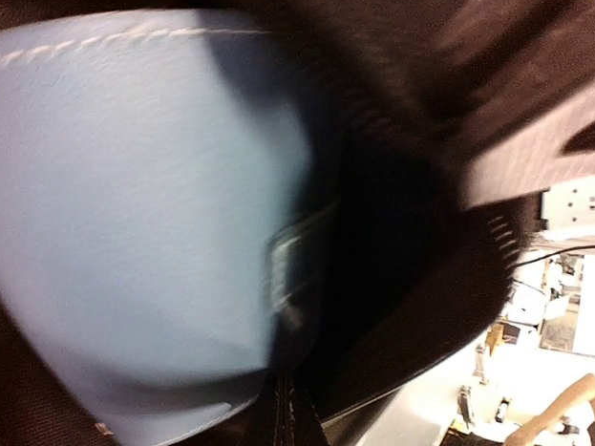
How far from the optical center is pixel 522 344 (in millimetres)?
2446

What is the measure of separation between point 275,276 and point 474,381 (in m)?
0.902

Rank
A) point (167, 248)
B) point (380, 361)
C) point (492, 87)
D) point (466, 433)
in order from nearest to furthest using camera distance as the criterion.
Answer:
point (492, 87) < point (167, 248) < point (380, 361) < point (466, 433)

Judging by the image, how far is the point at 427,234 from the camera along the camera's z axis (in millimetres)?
65

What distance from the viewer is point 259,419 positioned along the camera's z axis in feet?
0.218

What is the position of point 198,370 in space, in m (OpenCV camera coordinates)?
(-0.024, 0.036, 0.072)

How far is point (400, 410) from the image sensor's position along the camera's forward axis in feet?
1.292

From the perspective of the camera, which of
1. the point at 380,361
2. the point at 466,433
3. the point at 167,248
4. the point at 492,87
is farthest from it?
the point at 466,433

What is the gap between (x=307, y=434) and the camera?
6.2 centimetres

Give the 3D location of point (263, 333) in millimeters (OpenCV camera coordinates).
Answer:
(-9, 29, 80)

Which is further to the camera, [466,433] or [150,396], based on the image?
[466,433]

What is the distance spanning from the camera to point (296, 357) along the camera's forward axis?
0.313 ft

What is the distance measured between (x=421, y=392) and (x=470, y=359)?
32.6 centimetres

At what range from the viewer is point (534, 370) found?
2292mm

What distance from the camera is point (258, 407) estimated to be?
7.2 cm

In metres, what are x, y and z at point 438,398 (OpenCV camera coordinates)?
(0.282, 0.347, 0.540)

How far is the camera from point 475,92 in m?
0.035

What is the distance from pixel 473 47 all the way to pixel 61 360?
88 millimetres

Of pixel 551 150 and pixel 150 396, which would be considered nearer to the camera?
pixel 551 150

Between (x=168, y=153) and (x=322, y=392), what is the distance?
0.253 ft

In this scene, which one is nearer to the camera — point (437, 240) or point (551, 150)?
point (551, 150)

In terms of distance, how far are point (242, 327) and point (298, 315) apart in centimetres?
1.7

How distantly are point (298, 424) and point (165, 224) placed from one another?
2.10 inches
